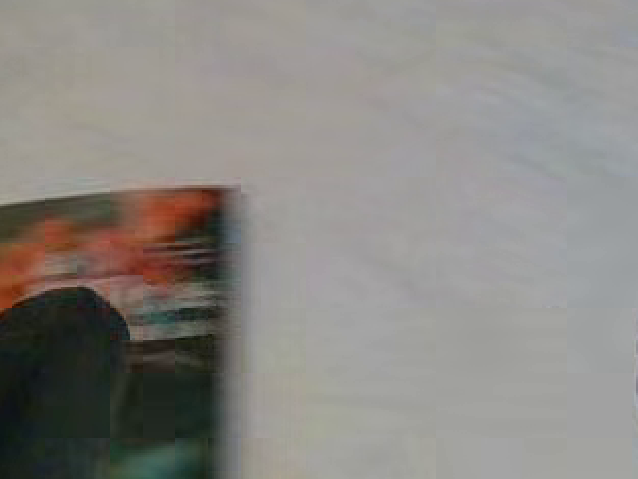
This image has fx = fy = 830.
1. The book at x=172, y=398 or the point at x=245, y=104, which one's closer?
the book at x=172, y=398
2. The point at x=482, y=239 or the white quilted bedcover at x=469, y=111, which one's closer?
the point at x=482, y=239
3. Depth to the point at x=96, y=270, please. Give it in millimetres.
approx. 357 mm
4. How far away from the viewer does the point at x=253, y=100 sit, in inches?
approx. 18.2 in
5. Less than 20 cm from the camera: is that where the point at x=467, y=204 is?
no
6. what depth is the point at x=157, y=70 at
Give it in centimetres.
approx. 49.0 cm
